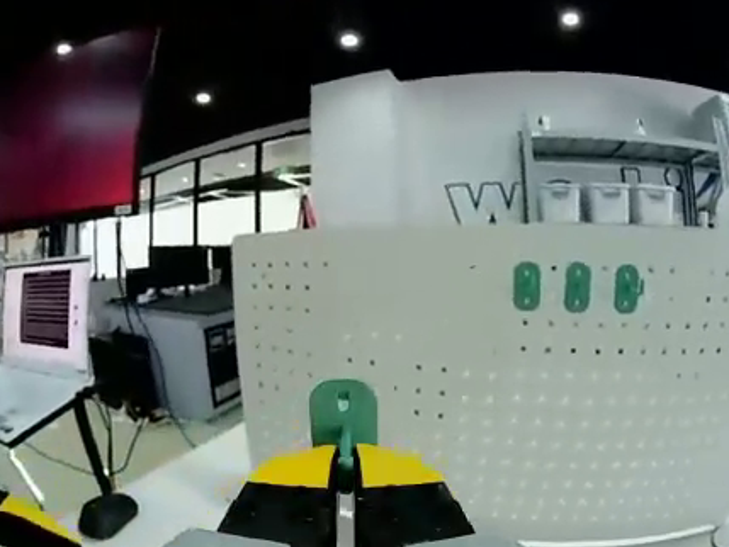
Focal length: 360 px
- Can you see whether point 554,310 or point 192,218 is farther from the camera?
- point 192,218
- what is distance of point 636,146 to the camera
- 5.9 feet
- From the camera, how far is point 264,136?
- 12.4 feet
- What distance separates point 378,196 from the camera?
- 8.6 feet
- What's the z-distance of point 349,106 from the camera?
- 8.8 feet
